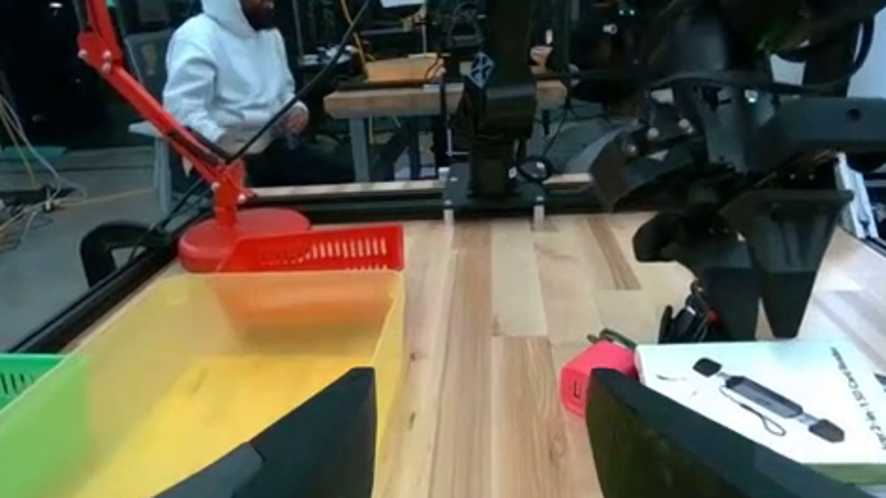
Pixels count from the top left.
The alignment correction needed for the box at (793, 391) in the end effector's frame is 7 in right and 4 in down.
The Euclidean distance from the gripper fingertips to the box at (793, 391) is 11 in.
